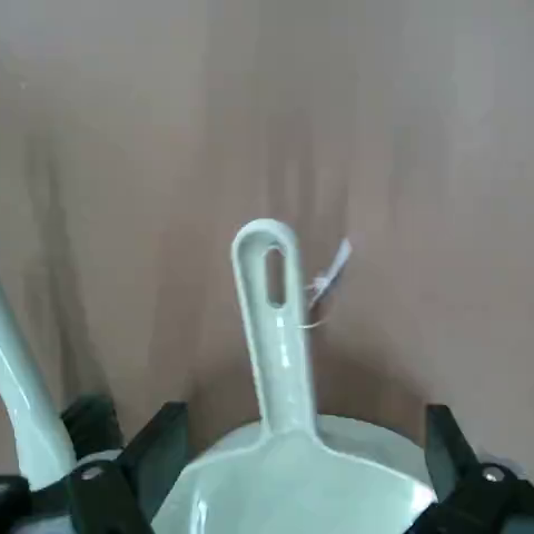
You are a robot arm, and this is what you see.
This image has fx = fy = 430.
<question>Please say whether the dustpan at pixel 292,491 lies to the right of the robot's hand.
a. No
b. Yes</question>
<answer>a.</answer>
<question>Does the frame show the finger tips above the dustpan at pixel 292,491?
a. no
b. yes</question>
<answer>b.</answer>
